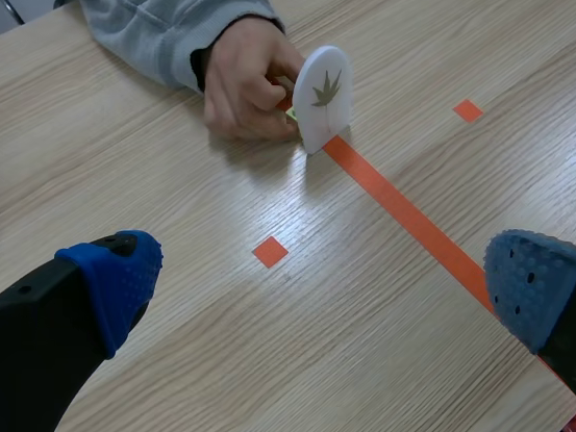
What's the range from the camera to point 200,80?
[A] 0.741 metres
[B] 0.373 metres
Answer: B
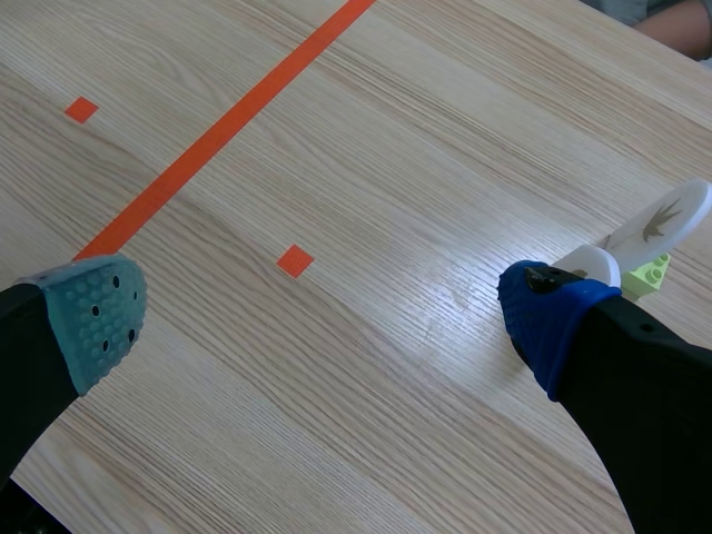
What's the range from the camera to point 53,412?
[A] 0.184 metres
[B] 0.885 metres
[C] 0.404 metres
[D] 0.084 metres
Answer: D
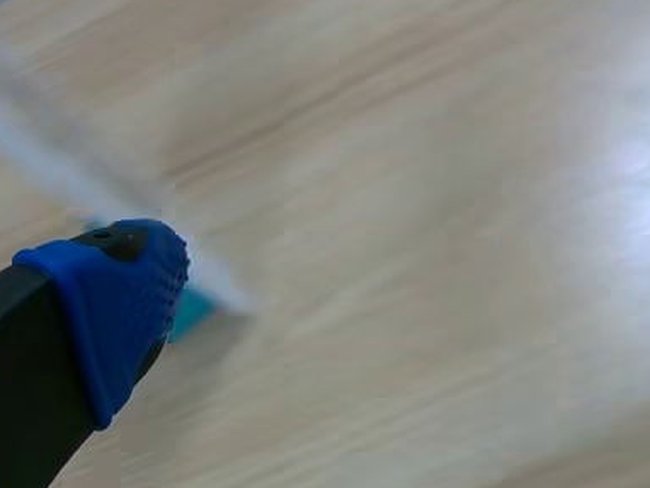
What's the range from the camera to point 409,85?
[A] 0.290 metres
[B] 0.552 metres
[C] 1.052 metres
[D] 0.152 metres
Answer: A
